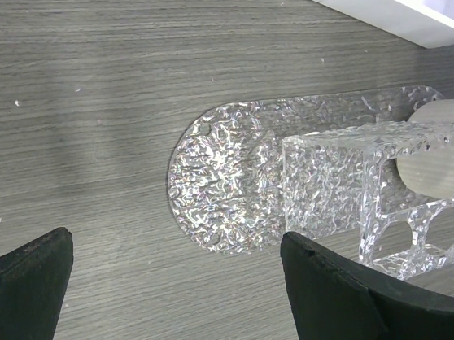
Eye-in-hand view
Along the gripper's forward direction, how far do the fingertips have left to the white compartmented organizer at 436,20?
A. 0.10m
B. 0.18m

B. 0.18m

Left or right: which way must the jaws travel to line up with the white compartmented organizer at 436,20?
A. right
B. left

A. right

